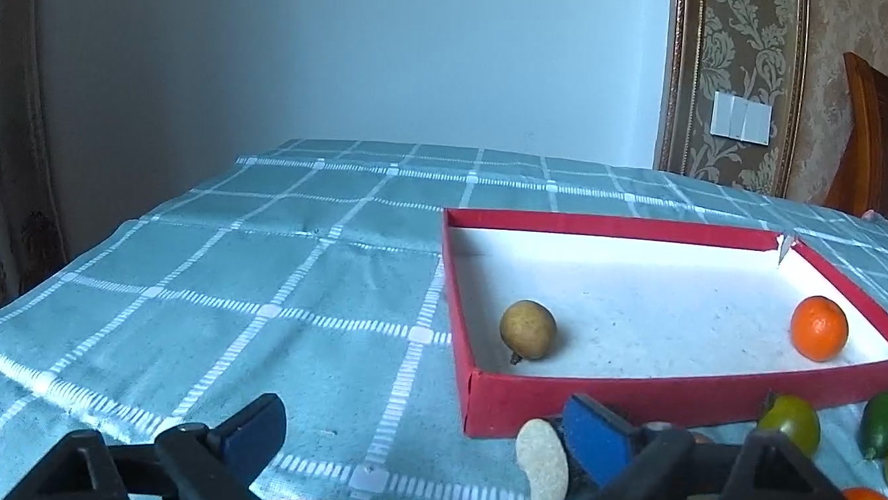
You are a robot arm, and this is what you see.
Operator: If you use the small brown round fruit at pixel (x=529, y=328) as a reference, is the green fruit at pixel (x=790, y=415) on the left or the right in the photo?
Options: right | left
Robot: right
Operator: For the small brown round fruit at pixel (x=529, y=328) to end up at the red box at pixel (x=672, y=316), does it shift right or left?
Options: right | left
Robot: right
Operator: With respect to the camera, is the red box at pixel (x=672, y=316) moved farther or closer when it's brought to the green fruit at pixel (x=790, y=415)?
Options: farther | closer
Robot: closer
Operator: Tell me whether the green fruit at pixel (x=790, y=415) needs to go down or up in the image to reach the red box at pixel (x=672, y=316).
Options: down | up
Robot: up
